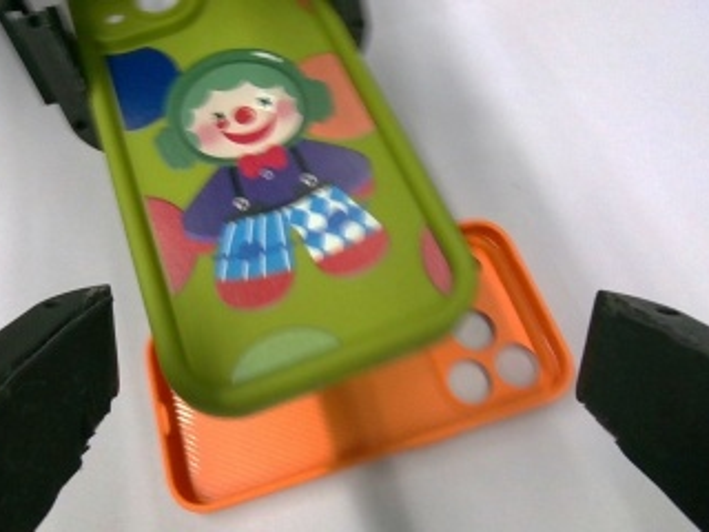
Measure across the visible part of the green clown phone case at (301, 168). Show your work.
True size ≈ 6.9 cm
Opposite edges: (123, 216), (406, 141)
Size in the image = √((406 − 123)² + (216 − 141)²) = 293 px
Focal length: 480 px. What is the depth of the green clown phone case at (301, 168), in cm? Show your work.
Distance = focal length × true size ÷ size in the image = 480 × 6.9 ÷ 293 = 11.3 cm
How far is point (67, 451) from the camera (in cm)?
7.0
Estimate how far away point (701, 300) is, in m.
0.188
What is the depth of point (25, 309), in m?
0.208
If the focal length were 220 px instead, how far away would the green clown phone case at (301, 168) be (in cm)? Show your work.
Distance = focal length × true size ÷ size in the image = 220 × 6.9 ÷ 293 = 5.2 cm
